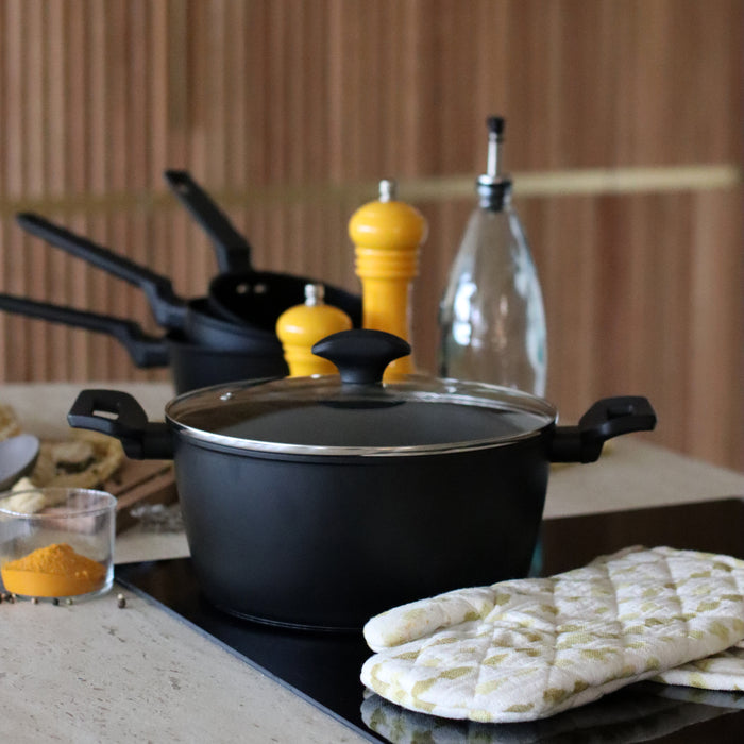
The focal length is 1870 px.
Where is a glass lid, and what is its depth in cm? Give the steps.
Location: (360, 407)
Endpoints: (166, 410), (552, 407)
Span in the image = sqrt((552 - 166)**2 + (410 - 407)**2) = 386 px
True span ~ 24.2 cm
Depth = focal length * true span / span in the image = 1870 * 24.2 / 386 = 117.2 cm
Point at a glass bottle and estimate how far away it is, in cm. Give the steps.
Location: (494, 292)
Endpoints: (492, 116), (496, 384)
Span in the image = sqrt((496 - 492)**2 + (384 - 116)**2) = 268 px
True span ~ 22.6 cm
Depth = focal length * true span / span in the image = 1870 * 22.6 / 268 = 157.7 cm
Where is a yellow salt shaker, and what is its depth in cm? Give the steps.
Location: (389, 264)
Endpoints: (385, 179), (391, 376)
Span in the image = sqrt((391 - 385)**2 + (376 - 179)**2) = 197 px
True span ~ 15.3 cm
Depth = focal length * true span / span in the image = 1870 * 15.3 / 197 = 145.2 cm
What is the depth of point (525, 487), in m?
1.164
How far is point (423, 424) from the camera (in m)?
1.147
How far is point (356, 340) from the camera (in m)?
1.193
